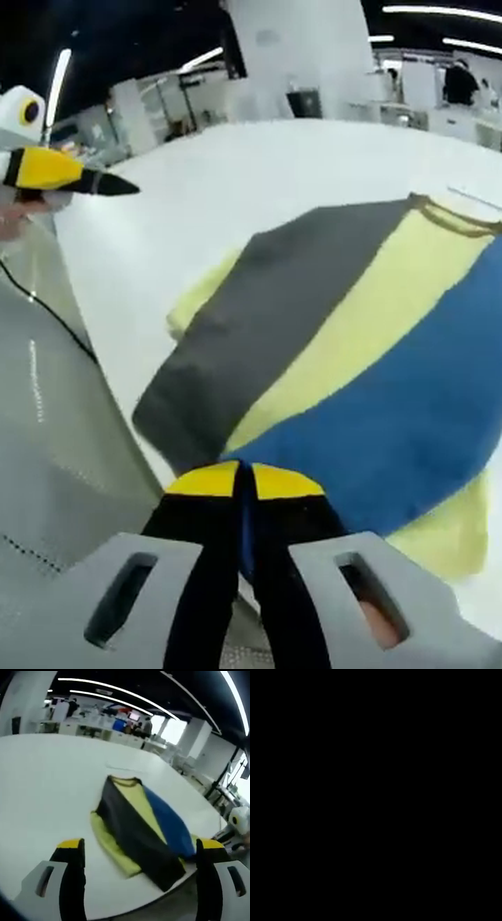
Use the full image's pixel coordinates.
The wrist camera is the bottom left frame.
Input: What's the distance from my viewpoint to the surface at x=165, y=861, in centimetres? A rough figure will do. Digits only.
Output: 22
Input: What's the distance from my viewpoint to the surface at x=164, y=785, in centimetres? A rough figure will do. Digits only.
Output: 64
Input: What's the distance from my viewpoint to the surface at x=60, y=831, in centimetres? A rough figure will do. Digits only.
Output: 22
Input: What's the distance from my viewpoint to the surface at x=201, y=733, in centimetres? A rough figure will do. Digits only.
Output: 297
